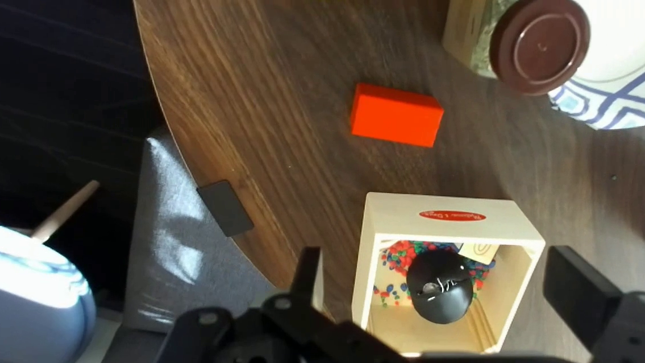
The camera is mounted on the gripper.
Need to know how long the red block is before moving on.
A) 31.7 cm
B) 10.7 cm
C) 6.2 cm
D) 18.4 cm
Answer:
C
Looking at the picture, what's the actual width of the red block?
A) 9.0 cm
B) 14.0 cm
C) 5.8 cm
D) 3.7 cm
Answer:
D
